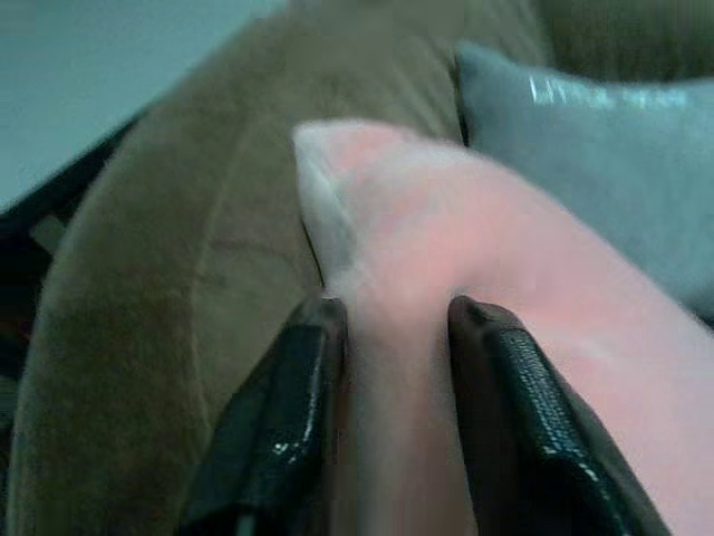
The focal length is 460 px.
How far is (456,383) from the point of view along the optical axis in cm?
8.9

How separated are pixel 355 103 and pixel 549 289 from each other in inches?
10.54

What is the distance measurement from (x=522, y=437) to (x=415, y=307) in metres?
0.038

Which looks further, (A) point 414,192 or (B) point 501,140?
(B) point 501,140

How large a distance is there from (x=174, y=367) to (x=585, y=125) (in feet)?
1.170

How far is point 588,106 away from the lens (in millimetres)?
380

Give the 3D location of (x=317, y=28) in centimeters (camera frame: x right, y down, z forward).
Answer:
(-3.7, -19.9, 37.8)

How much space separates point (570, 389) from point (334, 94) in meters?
0.320

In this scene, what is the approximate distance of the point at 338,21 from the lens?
39.0cm

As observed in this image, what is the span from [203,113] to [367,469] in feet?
0.956

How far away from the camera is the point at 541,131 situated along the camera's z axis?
0.375 meters

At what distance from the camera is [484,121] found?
387mm

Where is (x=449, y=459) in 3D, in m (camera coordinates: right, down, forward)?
(0.017, 0.036, 0.086)

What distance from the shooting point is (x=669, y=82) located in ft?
1.584

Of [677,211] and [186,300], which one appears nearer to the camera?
[186,300]

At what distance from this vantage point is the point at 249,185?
0.941ft

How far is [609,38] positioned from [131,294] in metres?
0.518

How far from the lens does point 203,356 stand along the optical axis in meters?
0.226

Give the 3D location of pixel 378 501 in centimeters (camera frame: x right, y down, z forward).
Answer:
(0.3, 4.4, 8.7)

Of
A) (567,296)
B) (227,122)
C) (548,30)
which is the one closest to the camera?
(567,296)

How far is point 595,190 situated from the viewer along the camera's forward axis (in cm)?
37.0

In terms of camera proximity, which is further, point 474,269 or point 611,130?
point 611,130

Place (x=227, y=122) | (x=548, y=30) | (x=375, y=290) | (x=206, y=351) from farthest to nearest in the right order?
(x=548, y=30) → (x=227, y=122) → (x=206, y=351) → (x=375, y=290)
